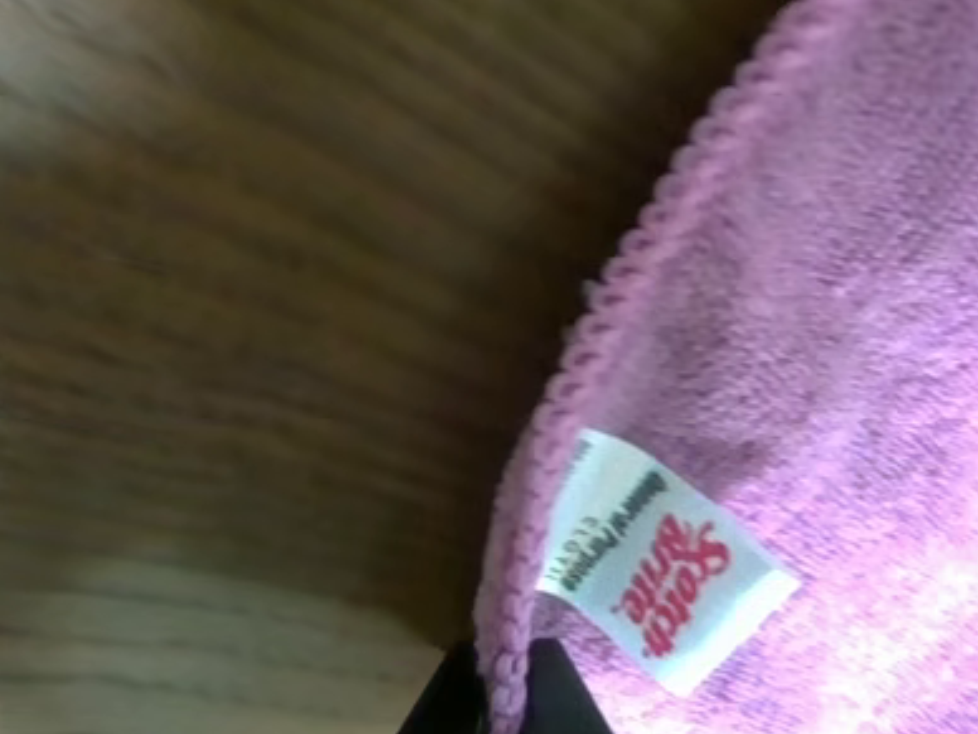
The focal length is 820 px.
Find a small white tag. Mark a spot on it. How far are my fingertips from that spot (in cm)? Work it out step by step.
Where the fingertips would meet: pixel (491, 680), depth ~ 9.5 cm
Small white tag: pixel (659, 566), depth ~ 9.2 cm
Ahead = object depth - fingertip depth = 9.2 - 9.5 = -0.3 cm
Right of the fingertips ~ 1.9 cm
Down from the fingertips ~ -1.4 cm
Straight-line distance = sqrt(ahead**2 + right**2 + down**2) = sqrt((-0.3)**2 + 1.9**2 + (-1.4)**2) = 2.4 cm
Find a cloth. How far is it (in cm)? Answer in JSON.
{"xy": [938, 329], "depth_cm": 9.4}
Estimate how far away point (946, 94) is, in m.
0.08
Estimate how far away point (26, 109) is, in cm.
5.6
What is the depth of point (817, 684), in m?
0.12
